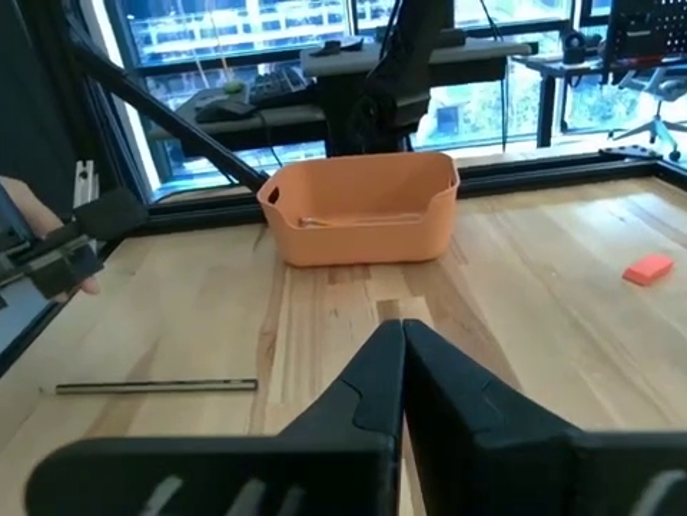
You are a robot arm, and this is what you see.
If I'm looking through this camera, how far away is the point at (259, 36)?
Roughly 124.4 inches.

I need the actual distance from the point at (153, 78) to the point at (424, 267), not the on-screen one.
Roughly 127.7 inches.

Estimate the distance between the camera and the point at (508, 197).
Roughly 24.2 inches.

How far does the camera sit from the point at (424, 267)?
Roughly 18.6 inches.

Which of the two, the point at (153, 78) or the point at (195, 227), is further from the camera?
The point at (153, 78).

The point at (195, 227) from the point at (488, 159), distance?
Roughly 17.7 inches.

